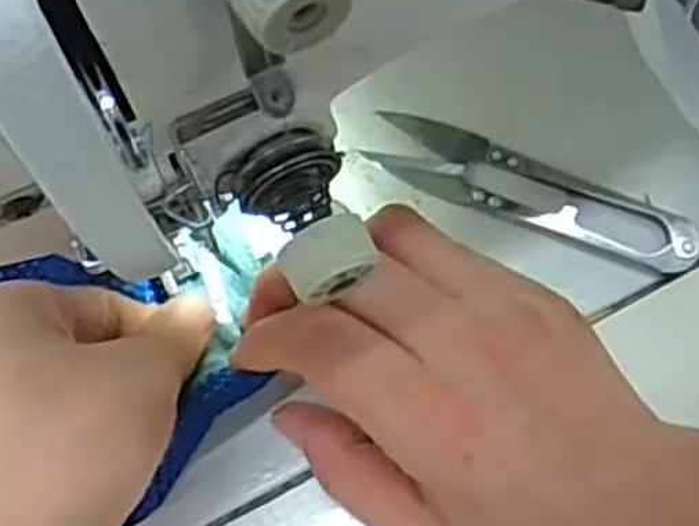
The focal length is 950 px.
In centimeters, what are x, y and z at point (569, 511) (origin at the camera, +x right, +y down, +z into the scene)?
(5.7, 6.4, 24.8)

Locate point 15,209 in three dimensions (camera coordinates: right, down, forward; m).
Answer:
(-0.062, -0.010, 0.177)

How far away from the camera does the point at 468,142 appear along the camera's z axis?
335 millimetres

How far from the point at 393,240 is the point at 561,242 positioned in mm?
77

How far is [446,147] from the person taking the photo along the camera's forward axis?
13.26 inches

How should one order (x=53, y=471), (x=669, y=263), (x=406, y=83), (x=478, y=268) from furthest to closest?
(x=406, y=83)
(x=669, y=263)
(x=478, y=268)
(x=53, y=471)

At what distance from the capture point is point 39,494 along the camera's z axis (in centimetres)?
19.0

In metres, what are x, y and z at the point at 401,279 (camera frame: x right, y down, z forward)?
(0.014, 0.005, 0.266)

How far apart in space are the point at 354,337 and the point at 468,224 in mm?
94

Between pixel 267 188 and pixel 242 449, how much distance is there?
129 millimetres

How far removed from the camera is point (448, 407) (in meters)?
0.239

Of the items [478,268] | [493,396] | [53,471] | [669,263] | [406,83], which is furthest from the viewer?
[406,83]

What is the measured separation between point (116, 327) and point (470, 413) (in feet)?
0.377

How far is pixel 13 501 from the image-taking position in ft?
0.610

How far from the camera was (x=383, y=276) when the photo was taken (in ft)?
0.878

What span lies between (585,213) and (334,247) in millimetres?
160

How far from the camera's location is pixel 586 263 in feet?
1.060

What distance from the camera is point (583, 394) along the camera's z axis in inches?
10.09

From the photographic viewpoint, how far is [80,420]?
0.204m

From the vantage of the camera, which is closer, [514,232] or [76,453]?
[76,453]

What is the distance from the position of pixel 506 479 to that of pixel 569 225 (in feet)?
0.359

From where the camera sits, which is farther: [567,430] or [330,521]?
[330,521]

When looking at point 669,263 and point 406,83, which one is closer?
point 669,263
